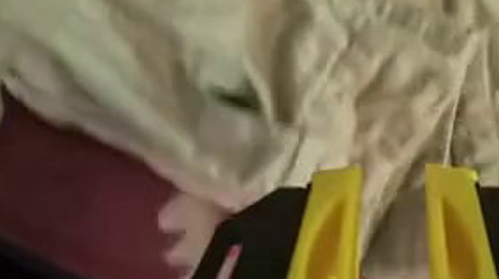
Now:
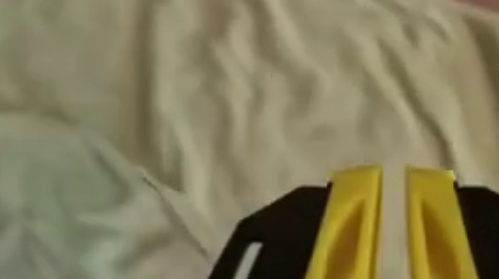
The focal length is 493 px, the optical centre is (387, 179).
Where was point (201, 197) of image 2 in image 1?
out of view
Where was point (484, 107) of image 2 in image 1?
out of view
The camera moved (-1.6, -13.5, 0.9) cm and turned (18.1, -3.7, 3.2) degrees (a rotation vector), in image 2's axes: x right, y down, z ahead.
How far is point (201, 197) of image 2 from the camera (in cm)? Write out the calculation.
Same point in image 1: out of view, so can't triangulate
Depth ≈ 28.7 cm
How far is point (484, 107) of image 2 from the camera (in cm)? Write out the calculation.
Same point in image 1: out of view, so can't triangulate
Depth ≈ 34.7 cm
